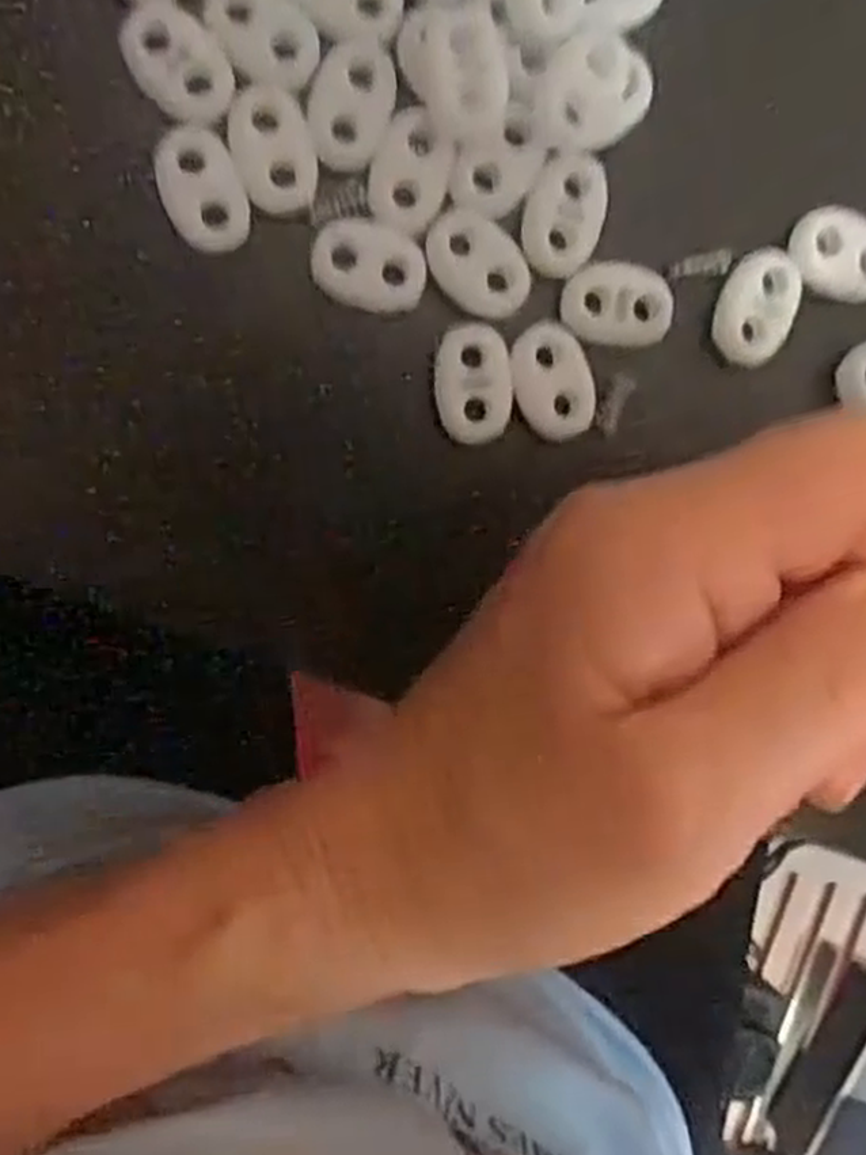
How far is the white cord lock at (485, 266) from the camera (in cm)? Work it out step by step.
Endpoints: (433, 225), (522, 307)
True span ≈ 2.4 cm
Apparent span = sqrt((522 - 433)^2 + (307 - 225)^2) = 121 px
Focal length ≈ 1070 px
Distance = focal length * true span / apparent span = 1070 * 2.4 / 121 = 21.2 cm
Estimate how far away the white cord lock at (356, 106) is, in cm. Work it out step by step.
Endpoints: (377, 44), (324, 165)
True span ≈ 2.5 cm
Apparent span = sqrt((377 - 324)^2 + (165 - 44)^2) = 132 px
Distance = focal length * true span / apparent span = 1070 * 2.5 / 132 = 20.3 cm
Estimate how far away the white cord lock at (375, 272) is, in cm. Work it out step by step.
Endpoints: (310, 266), (426, 266)
True span ≈ 2.2 cm
Apparent span = 426 - 310 = 116 px
Distance = focal length * true span / apparent span = 1070 * 2.2 / 116 = 20.3 cm
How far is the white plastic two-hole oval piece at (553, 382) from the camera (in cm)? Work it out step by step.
Endpoints: (551, 322), (551, 442)
True span ≈ 2.4 cm
Apparent span = 442 - 322 = 120 px
Distance = focal length * true span / apparent span = 1070 * 2.4 / 120 = 21.4 cm
